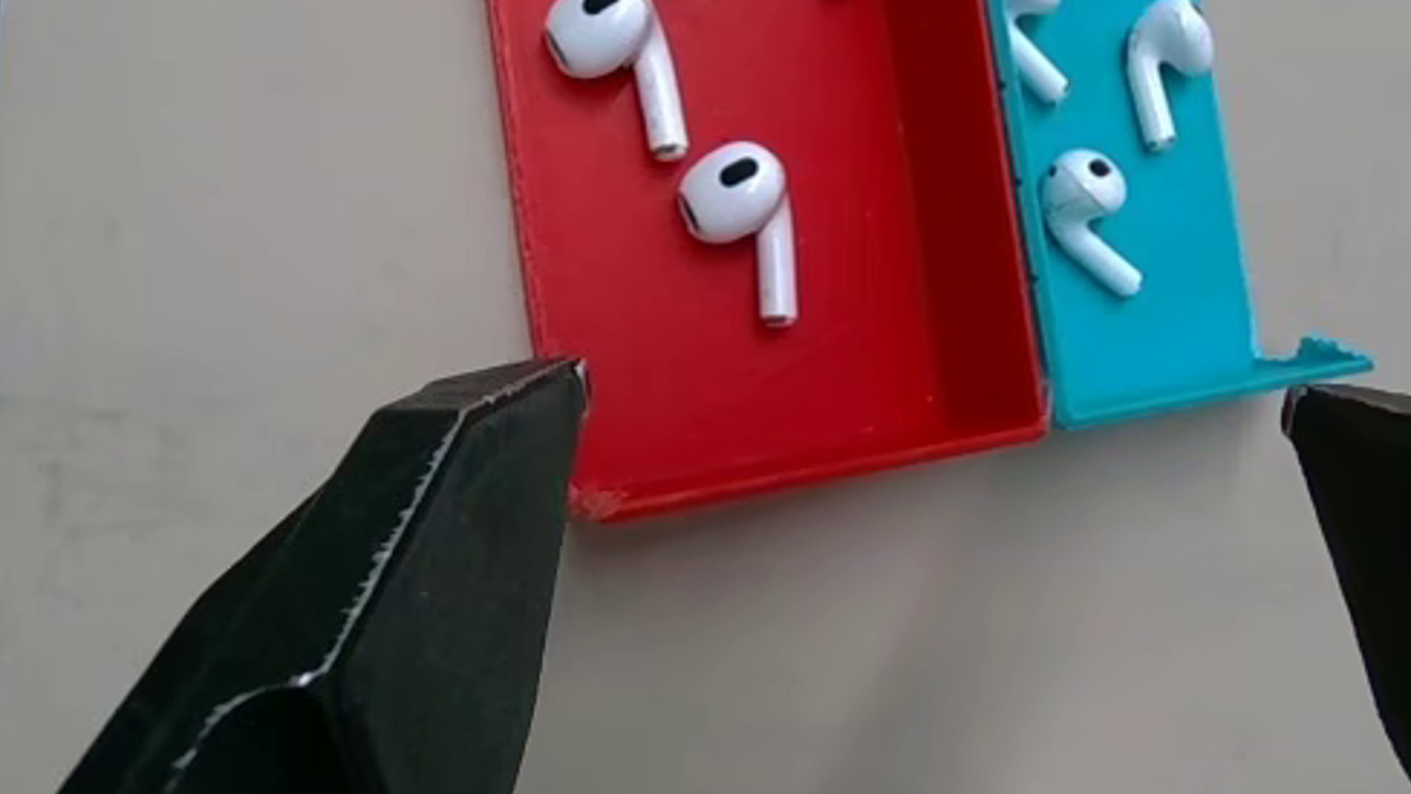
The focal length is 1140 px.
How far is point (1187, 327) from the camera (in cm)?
23.0
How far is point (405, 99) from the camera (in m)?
0.176
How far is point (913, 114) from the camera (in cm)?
20.5
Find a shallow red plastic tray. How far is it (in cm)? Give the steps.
Pixel: (907, 365)
Edge pixels: (501, 87), (984, 14)
Apparent span = √((984 − 501)² + (87 − 14)²) = 488 px
Real span ≈ 7.9 cm
Distance = focal length × real span ÷ apparent span = 1140 × 7.9 ÷ 488 = 18.5 cm
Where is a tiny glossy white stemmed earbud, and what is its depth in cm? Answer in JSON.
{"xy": [604, 27], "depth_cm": 17.7}
